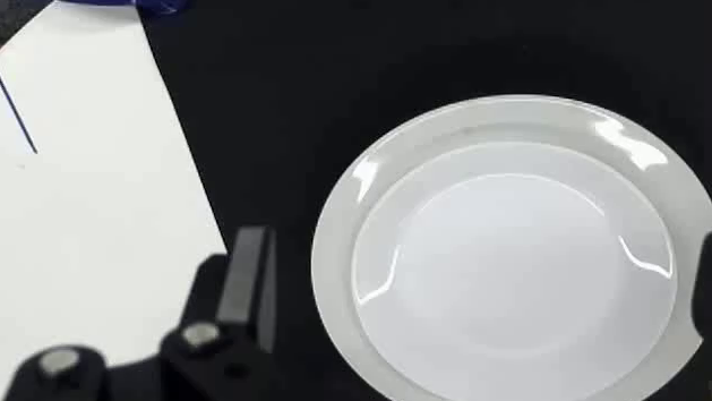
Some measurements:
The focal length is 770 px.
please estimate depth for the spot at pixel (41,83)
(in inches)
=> Depth: 18.4in.
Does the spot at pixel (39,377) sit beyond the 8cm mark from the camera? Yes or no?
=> yes
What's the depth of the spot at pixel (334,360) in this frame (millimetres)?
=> Its depth is about 550mm.
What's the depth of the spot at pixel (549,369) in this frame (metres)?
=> Close to 0.506m.
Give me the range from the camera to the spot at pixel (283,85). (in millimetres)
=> I'd say 450mm.
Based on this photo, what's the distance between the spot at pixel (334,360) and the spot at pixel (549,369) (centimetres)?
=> Around 14.6cm, point to point.
